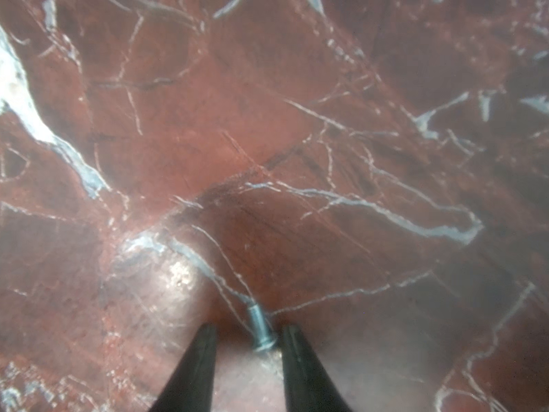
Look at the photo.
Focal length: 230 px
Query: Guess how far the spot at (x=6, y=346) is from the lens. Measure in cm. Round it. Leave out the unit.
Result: 9
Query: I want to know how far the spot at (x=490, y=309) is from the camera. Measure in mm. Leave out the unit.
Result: 106
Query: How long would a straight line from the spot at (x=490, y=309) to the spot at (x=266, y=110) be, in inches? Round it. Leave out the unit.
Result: 5
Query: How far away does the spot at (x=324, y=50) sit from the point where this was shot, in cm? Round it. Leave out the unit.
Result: 9
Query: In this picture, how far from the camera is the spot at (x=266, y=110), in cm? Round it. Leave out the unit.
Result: 9
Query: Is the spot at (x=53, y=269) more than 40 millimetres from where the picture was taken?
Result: yes
